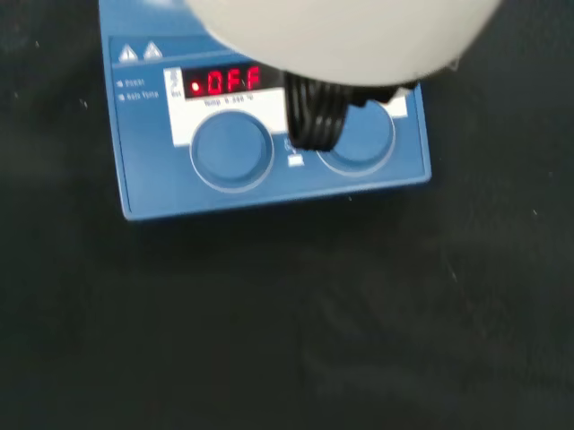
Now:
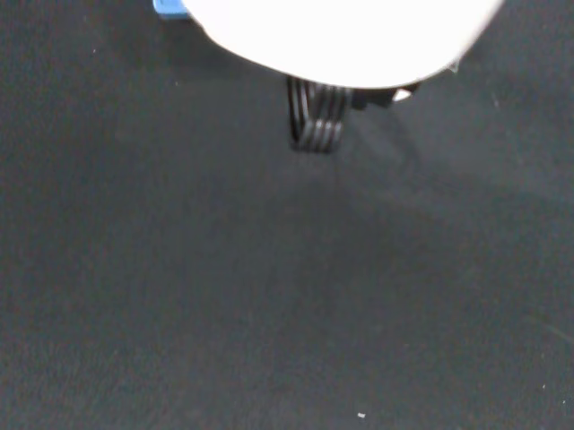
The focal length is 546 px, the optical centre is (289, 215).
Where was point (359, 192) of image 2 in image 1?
[325, 373]
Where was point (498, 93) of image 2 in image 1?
[453, 265]
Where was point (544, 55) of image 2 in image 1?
[494, 226]
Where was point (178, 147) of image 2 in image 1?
[146, 339]
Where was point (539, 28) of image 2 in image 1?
[486, 201]
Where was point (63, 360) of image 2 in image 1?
out of view
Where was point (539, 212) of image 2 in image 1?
[510, 385]
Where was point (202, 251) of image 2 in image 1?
out of view
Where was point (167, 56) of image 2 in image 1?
[139, 252]
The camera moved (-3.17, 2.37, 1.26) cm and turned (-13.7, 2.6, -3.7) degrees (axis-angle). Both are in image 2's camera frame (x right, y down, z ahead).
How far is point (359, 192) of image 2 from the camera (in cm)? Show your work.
Same point in image 1: (325, 373)
Lens distortion: small
Without the rotation = (325, 373) rotated by (13.7, -2.6, 3.7) degrees = (293, 239)
Parallax in x = 293 − 359 = -66 px
Pixels from centre = 293 − 289 = 4 px
Depth = (focal length × move right − pixels from centre × move ahead) / parallax = (546 × (-3.17) − 4 × 1.26) / (-66) = (-1730.82 − 5.04) / (-66) = -1735.86 / (-66) = 26.3 cm
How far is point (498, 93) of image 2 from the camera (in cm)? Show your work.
Same point in image 1: (453, 265)
Lens distortion: small
Without the rotation = (453, 265) rotated by (13.7, -2.6, 3.7) degrees = (428, 144)
Parallax in x = 428 − 498 = -70 px
Pixels from centre = 428 − 289 = 139 px
Depth = (focal length × move right − pixels from centre × move ahead) / parallax = (546 × (-3.17) − 139 × 1.26) / (-70) = (-1730.82 − 175.14) / (-70) = -1905.96 / (-70) = 27.2 cm
